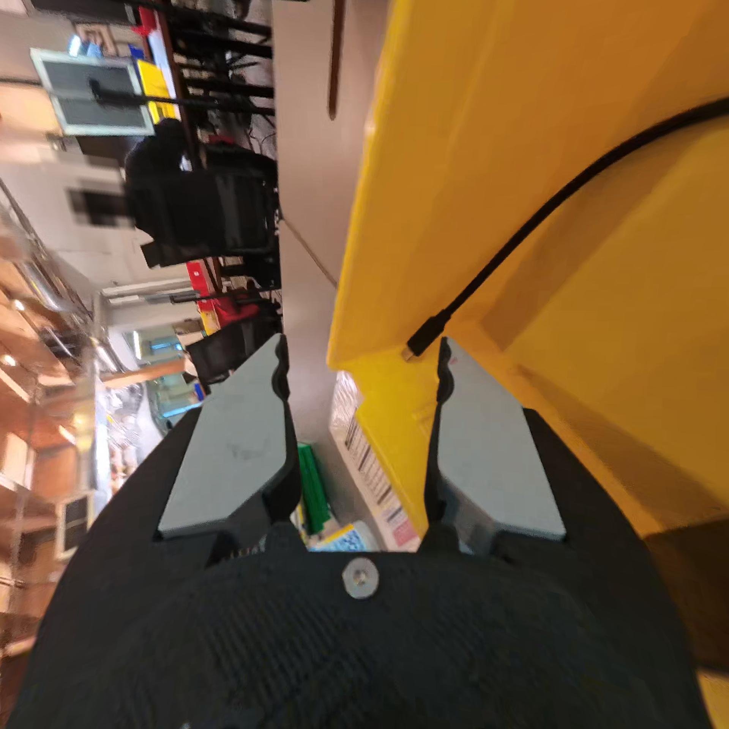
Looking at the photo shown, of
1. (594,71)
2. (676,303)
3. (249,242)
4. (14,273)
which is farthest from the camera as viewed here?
(14,273)

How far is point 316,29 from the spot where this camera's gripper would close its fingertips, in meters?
0.313

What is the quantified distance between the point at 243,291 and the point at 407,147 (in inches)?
94.69

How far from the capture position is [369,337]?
0.158 m

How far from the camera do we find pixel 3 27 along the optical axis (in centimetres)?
412.1

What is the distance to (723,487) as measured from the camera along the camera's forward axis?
116 millimetres

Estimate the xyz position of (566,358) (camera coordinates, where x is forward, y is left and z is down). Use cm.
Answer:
(15.4, -10.2, -0.3)

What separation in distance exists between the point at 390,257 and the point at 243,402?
0.252 ft

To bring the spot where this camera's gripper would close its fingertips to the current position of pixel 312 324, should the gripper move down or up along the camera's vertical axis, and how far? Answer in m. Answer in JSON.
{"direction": "up", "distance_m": 0.051}

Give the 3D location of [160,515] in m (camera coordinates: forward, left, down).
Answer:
(0.062, 0.042, 0.031)

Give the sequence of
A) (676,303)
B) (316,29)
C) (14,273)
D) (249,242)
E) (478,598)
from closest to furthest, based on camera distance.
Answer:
1. (478,598)
2. (676,303)
3. (316,29)
4. (249,242)
5. (14,273)

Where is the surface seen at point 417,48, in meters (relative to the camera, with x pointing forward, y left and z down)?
(0.073, -0.013, -0.075)

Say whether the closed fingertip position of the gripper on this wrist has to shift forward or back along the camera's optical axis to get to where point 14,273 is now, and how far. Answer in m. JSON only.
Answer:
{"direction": "forward", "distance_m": 4.377}

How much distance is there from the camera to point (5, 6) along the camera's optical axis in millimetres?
2635

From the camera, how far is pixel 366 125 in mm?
249

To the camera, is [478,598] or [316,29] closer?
[478,598]

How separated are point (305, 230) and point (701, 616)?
45.7 cm

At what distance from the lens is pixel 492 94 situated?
8.7 centimetres

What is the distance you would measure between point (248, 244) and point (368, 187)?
2087mm

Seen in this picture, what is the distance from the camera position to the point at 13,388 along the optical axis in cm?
371.3

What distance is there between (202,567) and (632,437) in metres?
0.171

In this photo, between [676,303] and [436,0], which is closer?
[436,0]

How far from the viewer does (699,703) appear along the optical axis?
4.1cm

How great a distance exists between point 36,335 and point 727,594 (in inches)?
263.74

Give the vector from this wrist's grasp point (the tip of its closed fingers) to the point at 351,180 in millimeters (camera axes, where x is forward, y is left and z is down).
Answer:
(137, 12, -160)

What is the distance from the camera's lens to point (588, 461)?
6.09 inches

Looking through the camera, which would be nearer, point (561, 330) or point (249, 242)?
point (561, 330)
